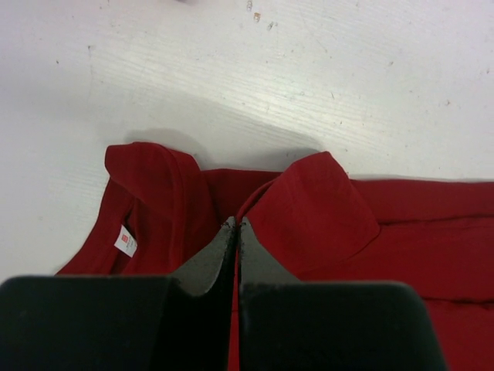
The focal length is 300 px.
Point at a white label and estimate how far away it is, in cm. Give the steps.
Position in the image: (126, 240)
Edges: (120, 251), (131, 234)
Size in the image = √((131 − 120)² + (251 − 234)²) = 20 px
Actual size ≈ 1.9 cm
Depth = focal length × actual size / size in the image = 300 × 1.9 / 20 = 28.5 cm
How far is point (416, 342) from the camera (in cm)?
3.5
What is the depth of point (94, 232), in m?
0.28
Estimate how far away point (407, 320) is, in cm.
3.6
